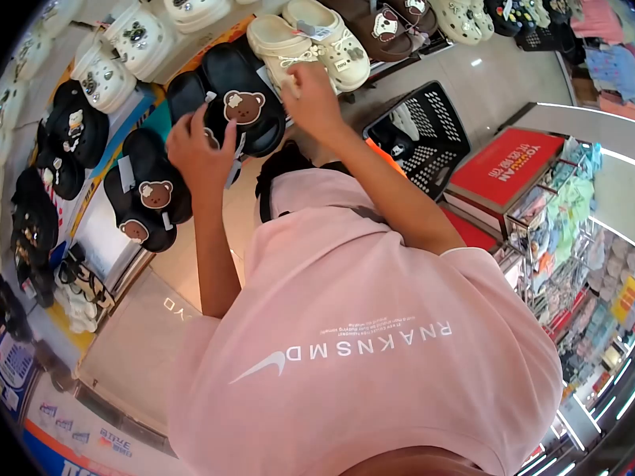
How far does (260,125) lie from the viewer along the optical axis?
43.1 centimetres

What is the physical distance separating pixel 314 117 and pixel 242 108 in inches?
5.04

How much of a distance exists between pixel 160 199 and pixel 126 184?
0.10 meters

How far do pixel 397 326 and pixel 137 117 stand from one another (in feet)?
2.19

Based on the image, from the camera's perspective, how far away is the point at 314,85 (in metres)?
0.32

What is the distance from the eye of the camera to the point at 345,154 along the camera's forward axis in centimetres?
36.0

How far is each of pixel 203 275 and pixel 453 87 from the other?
185.3 cm

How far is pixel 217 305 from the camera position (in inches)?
15.33

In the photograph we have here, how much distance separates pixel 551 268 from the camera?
979 mm

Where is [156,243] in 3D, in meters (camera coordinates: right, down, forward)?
(-0.371, 0.012, 0.471)

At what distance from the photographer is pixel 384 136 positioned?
1114 mm

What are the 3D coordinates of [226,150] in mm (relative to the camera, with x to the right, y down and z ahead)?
(-142, -133, 340)

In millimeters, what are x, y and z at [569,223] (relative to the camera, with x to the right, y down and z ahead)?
(1458, -88, 836)

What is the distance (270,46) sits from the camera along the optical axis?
1.089ft

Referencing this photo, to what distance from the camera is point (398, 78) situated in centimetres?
126.9

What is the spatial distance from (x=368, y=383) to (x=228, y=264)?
12.44 inches

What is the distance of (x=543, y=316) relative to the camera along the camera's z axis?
1145mm

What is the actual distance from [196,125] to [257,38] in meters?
0.22
